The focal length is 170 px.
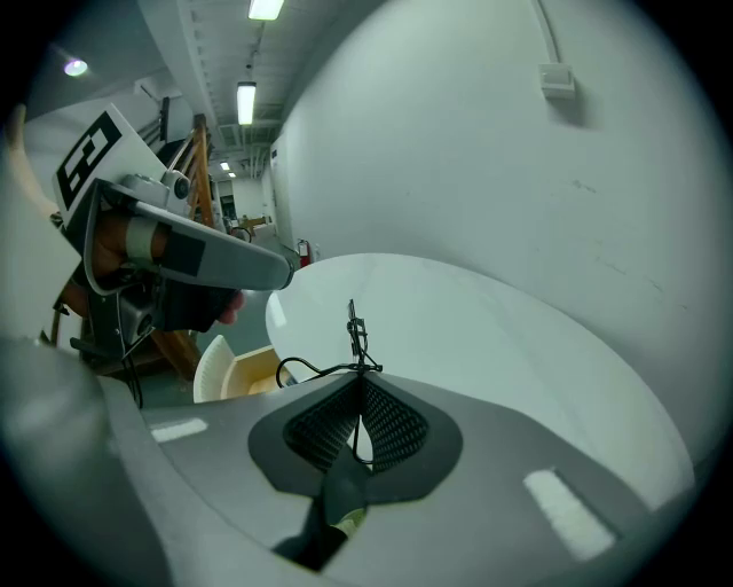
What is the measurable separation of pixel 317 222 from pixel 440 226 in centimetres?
128.3

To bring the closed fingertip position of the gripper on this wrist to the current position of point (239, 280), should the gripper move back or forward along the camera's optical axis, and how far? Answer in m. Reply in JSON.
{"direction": "back", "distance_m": 0.019}

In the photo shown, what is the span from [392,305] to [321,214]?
1.393m

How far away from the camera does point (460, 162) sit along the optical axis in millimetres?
437

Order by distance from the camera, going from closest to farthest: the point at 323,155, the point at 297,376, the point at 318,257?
the point at 297,376, the point at 323,155, the point at 318,257

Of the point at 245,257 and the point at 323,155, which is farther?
the point at 323,155

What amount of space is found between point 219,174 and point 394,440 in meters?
5.816

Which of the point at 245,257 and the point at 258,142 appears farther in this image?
the point at 258,142

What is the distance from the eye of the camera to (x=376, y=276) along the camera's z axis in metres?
0.447

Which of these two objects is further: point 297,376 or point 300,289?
point 300,289

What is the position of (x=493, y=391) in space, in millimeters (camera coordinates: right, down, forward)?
(164, 130, 170)

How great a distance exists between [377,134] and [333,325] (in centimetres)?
90.4

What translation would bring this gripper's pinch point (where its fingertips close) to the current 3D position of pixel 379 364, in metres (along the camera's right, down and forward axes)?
(0.028, 0.044, 0.107)

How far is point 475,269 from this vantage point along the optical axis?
51.1 cm

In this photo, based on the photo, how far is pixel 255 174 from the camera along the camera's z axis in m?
3.658

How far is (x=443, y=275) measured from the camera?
47.2 centimetres

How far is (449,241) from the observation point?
0.568 meters

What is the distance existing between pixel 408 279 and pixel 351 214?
79.0 cm

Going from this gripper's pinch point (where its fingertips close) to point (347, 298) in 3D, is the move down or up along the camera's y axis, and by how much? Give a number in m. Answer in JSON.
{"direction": "up", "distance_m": 0.033}

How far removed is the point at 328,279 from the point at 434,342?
0.288m

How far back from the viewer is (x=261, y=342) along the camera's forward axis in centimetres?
121.0

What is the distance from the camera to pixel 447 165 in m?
0.480

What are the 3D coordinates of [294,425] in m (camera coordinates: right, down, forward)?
(-0.027, 0.055, 0.056)

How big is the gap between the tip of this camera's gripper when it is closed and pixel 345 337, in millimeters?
151

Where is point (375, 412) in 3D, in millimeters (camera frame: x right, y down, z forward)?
(7, 72, 88)

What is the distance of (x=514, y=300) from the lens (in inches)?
13.95

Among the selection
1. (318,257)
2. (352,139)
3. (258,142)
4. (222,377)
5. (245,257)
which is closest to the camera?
(245,257)
